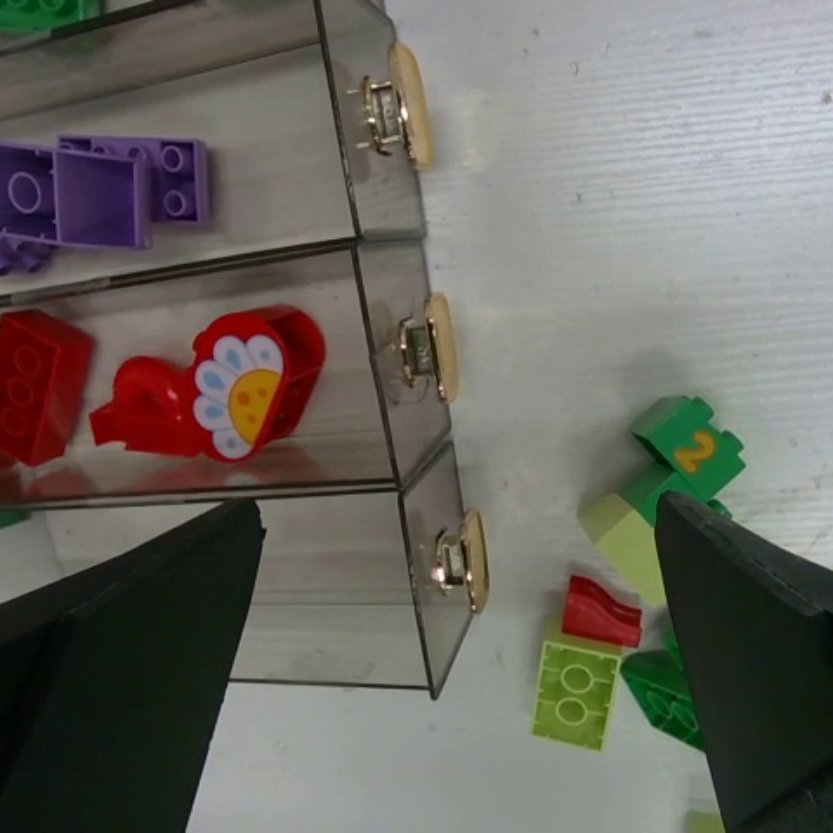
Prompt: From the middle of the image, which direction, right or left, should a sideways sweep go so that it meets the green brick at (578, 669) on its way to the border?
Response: right

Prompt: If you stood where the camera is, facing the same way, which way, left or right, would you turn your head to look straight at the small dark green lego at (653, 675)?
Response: right

